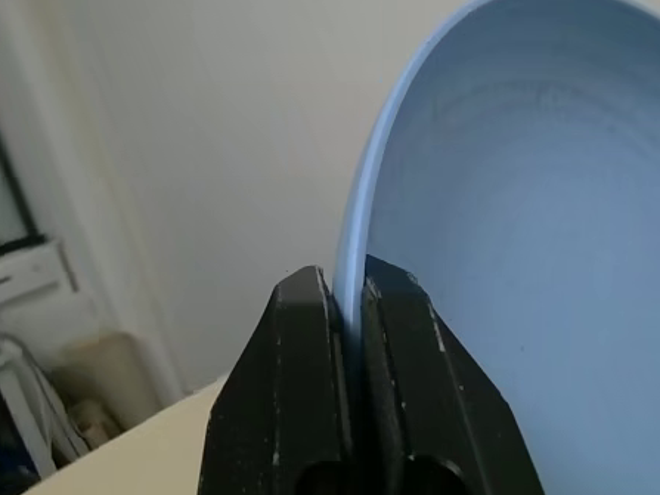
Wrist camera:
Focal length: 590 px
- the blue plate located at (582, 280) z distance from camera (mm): 154
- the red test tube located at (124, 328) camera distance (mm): not visible
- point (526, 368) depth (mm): 135
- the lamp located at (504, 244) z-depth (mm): not in this picture
